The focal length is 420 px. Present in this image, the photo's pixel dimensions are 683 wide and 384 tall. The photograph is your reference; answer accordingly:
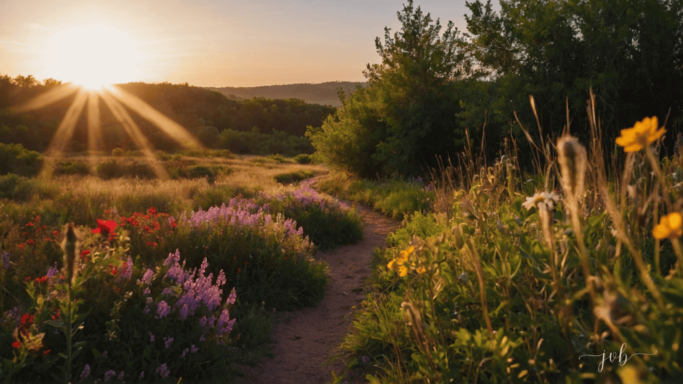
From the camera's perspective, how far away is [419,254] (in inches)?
86.0

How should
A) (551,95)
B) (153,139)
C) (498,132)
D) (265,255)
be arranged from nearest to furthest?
(265,255), (551,95), (498,132), (153,139)

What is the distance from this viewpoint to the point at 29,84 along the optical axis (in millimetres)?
43906

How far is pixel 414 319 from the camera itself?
1.92m

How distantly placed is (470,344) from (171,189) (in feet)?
32.6

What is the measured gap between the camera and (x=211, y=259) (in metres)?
5.30

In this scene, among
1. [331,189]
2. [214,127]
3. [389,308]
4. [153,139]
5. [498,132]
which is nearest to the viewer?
[389,308]

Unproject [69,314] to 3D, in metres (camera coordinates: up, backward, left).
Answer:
(-0.61, -2.10, 1.35)

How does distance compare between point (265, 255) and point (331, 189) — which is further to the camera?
point (331, 189)

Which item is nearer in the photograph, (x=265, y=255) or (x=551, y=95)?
(x=265, y=255)

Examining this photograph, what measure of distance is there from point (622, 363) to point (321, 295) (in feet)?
13.8

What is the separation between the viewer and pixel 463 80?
1559cm

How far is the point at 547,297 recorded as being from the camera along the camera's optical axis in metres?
2.51

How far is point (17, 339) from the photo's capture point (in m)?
2.56

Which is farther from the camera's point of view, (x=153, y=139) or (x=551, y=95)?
(x=153, y=139)

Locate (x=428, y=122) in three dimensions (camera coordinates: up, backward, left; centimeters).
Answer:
(239, -1448, -299)

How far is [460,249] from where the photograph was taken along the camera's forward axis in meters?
2.67

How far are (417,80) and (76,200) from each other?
37.2 feet

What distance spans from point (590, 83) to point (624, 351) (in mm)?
9271

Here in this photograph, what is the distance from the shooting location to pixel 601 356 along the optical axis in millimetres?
1911

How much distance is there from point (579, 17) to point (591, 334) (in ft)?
36.5

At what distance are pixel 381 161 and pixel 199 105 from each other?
47359 millimetres

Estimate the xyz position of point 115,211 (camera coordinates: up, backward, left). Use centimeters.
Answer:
(-29, -634, 340)
